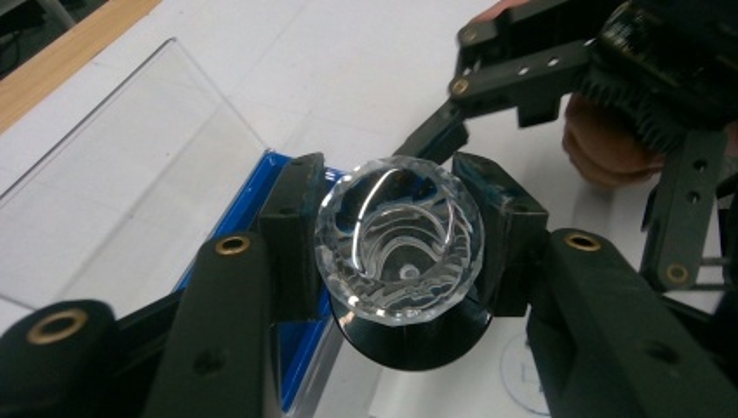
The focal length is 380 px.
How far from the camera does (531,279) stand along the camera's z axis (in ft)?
0.281

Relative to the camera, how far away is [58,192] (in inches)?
10.30

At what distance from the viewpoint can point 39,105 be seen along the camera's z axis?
31.2 cm

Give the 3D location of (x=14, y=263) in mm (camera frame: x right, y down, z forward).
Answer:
(-220, 34, 232)

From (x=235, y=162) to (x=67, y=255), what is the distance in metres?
0.117

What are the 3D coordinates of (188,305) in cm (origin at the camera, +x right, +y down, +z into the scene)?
(-2.9, 1.6, 6.1)

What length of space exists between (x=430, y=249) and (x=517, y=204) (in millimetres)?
22

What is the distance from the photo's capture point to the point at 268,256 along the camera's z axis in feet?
0.247

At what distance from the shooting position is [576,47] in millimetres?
138

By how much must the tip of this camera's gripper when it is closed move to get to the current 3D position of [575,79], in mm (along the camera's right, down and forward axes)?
(71, -44, 31)

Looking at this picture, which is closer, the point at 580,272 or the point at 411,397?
the point at 580,272

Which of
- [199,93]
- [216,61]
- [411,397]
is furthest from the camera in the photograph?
[216,61]

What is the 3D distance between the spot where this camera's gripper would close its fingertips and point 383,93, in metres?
0.207

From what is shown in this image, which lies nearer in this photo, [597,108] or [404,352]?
[404,352]

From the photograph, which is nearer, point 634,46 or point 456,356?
point 456,356

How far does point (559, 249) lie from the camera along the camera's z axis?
0.245 ft

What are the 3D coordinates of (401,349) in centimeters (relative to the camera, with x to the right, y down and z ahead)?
(0.8, 3.6, 9.9)

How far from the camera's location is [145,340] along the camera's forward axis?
68 millimetres

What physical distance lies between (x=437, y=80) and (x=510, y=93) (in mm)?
164

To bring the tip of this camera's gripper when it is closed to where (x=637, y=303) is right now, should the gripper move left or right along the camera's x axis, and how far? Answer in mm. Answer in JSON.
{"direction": "right", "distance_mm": 39}

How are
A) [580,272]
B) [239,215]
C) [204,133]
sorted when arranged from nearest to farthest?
[580,272] < [239,215] < [204,133]

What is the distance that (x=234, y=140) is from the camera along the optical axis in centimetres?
27.8

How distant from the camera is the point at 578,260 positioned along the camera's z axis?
0.071 m

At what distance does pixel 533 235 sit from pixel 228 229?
180 mm

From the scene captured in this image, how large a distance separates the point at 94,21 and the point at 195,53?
17.1cm

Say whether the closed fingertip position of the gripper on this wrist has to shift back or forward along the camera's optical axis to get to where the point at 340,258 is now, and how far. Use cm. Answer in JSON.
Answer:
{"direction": "back", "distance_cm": 2.1}

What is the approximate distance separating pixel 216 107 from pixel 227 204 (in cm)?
9.7
